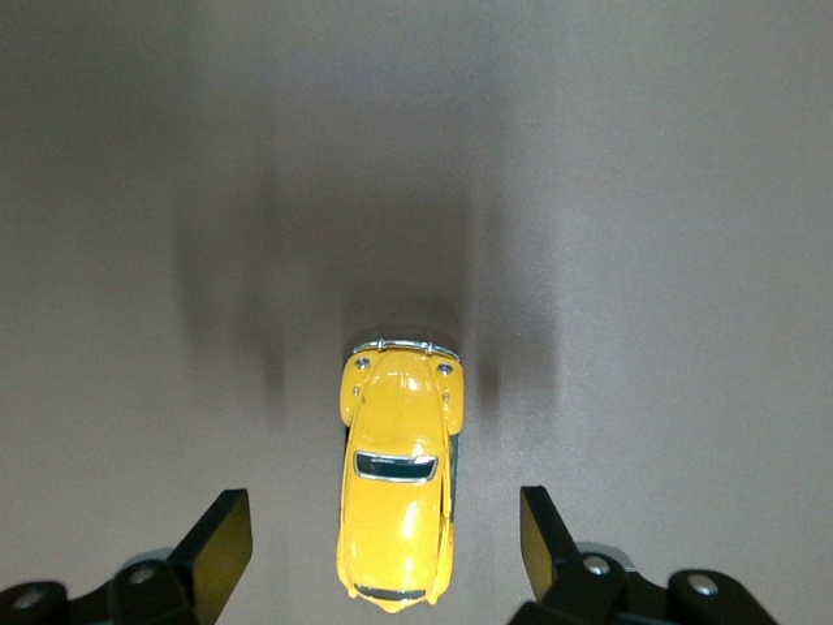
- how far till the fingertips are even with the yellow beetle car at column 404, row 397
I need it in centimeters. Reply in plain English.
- The fingertips would draw even with the yellow beetle car at column 404, row 397 after a forward move of 1.2 cm.
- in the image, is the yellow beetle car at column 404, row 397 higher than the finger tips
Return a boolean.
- True.
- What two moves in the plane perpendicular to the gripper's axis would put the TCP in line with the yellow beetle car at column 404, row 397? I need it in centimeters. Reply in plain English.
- In the end effector's frame, pointing the fingers straight at the yellow beetle car at column 404, row 397 calls for a shift of 0.6 cm right and 3.0 cm up.
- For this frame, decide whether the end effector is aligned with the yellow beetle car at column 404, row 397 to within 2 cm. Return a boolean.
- false
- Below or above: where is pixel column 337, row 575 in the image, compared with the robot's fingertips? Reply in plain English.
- In the image, pixel column 337, row 575 is below the robot's fingertips.
